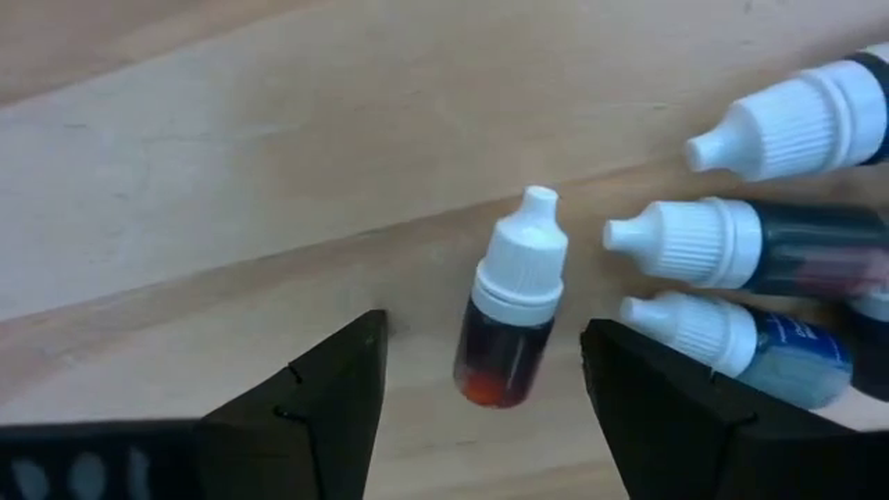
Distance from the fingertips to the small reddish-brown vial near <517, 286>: 2.7 centimeters.
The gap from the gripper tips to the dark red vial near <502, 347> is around 1.6 centimeters.
